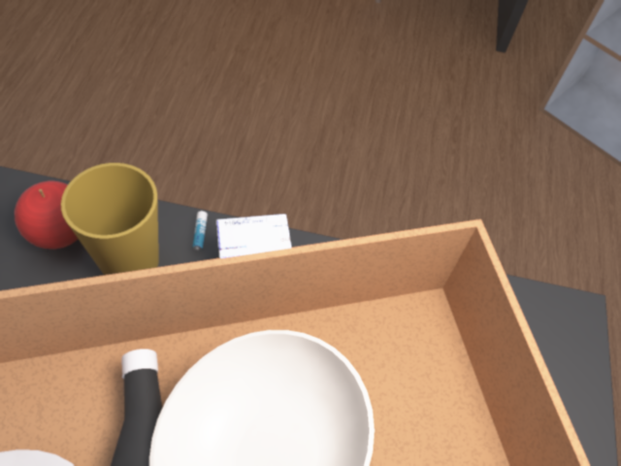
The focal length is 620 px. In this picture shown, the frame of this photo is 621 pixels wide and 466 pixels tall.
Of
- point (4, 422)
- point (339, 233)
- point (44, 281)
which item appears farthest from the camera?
point (339, 233)

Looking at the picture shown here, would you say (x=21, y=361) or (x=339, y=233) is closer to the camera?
(x=21, y=361)

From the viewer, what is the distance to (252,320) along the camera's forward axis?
0.61m

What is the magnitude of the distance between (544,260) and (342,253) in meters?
1.26

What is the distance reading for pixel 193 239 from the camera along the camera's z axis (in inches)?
25.55

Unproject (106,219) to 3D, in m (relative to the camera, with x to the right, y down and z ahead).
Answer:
(-0.202, -0.013, 0.610)

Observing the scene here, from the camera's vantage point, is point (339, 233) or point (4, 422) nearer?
point (4, 422)

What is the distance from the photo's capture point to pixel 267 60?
197.1cm

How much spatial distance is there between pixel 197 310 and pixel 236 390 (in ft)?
0.28

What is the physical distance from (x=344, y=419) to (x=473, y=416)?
0.16 m

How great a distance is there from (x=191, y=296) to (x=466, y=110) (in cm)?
156.6

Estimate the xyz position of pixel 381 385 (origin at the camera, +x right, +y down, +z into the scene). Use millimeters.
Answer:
(67, 144, 582)

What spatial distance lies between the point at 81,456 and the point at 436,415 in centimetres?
31.5

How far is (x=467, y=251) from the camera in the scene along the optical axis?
574mm

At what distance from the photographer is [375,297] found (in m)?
0.63

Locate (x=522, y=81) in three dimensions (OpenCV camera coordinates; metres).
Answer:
(0.693, -0.496, 2.015)

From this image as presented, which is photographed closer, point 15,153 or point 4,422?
point 4,422

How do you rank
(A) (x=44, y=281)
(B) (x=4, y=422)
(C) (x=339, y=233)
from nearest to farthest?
(B) (x=4, y=422), (A) (x=44, y=281), (C) (x=339, y=233)

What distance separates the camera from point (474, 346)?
0.59 metres

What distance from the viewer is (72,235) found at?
0.61 metres

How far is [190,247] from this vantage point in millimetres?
651

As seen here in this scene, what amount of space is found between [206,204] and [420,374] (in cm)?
114.6

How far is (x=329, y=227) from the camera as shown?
5.384ft
